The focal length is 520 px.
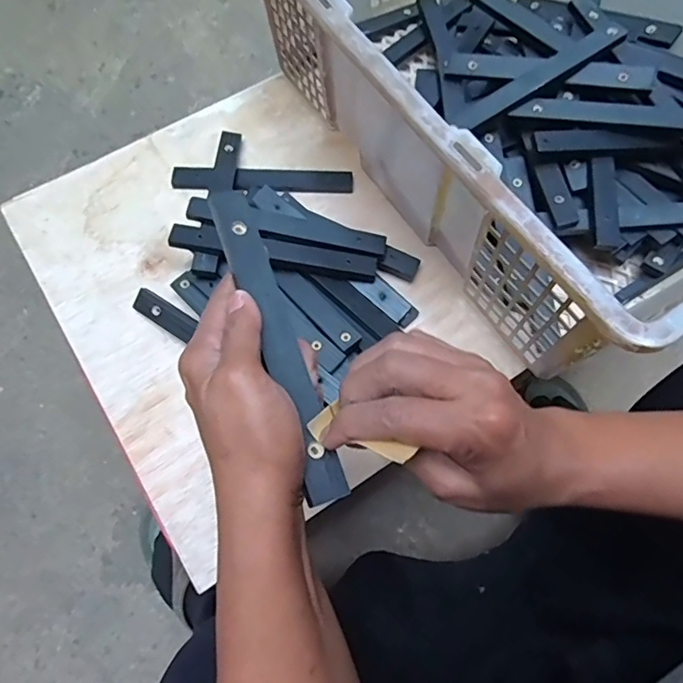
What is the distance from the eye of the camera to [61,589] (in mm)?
679

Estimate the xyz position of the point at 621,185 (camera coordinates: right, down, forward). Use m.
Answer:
(0.249, -0.138, 0.458)

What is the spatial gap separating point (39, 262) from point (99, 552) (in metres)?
0.421

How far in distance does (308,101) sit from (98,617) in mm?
686

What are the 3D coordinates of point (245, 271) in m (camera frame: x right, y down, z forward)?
(-0.052, -0.038, 0.275)

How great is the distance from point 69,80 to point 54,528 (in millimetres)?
801

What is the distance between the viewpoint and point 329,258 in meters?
0.439

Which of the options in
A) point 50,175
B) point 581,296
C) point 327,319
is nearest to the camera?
point 581,296

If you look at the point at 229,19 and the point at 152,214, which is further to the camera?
the point at 229,19

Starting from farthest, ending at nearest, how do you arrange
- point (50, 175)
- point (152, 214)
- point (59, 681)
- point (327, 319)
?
1. point (50, 175)
2. point (59, 681)
3. point (152, 214)
4. point (327, 319)

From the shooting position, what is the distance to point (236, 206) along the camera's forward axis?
0.289 m

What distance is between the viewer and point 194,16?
101.7cm

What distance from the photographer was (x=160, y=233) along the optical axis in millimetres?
484

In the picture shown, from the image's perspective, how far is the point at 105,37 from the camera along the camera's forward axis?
3.282 feet

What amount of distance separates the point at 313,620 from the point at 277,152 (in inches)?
16.94

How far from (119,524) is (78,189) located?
1.492 feet

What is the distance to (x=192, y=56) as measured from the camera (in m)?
0.984

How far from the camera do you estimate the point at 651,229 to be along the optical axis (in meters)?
0.434

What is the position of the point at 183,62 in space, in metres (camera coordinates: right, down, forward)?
(-0.300, -0.530, 0.980)

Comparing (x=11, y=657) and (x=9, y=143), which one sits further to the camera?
(x=9, y=143)

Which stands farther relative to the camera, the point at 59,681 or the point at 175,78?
the point at 175,78

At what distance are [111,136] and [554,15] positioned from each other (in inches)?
29.39

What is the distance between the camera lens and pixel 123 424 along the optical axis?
1.389 ft
